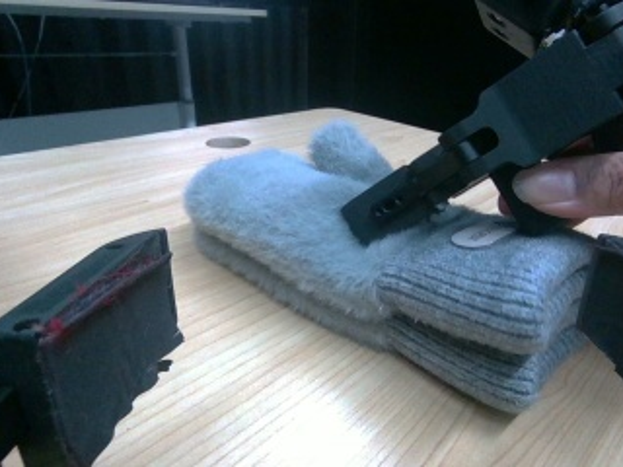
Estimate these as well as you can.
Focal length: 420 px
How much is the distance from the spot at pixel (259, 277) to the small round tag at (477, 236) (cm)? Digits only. 11.6
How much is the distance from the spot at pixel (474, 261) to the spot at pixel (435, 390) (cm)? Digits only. 5.7
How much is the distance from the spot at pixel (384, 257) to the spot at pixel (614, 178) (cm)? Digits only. 8.8
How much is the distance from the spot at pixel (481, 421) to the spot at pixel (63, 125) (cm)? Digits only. 143.0
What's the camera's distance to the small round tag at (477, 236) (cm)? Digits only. 17.0
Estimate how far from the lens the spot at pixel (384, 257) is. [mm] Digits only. 179
